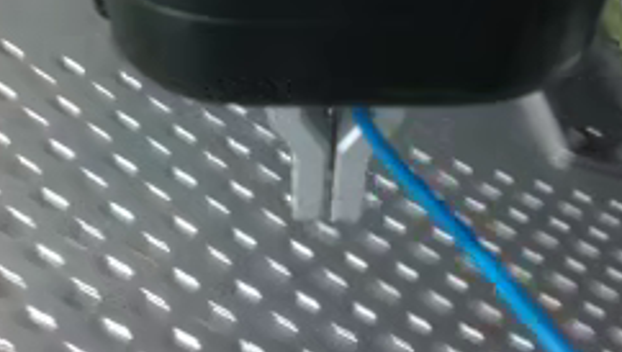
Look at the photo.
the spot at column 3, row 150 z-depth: 9.2 in.
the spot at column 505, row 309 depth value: 11.1 in.
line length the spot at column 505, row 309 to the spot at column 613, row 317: 2.0 in.
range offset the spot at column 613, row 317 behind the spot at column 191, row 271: 2.7 in.
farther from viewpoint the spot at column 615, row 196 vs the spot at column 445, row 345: The spot at column 615, row 196.
